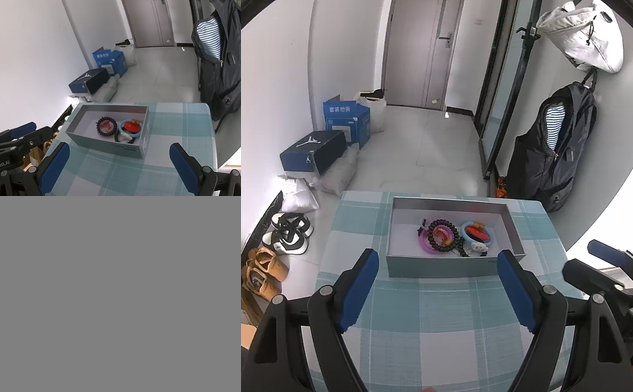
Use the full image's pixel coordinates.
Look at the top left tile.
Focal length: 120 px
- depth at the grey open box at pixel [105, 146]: 23cm.
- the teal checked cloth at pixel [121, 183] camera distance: 19cm.
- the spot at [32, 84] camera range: 79cm.
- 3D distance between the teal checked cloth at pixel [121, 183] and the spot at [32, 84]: 99cm.
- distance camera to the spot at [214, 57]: 27cm.
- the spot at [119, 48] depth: 144cm.
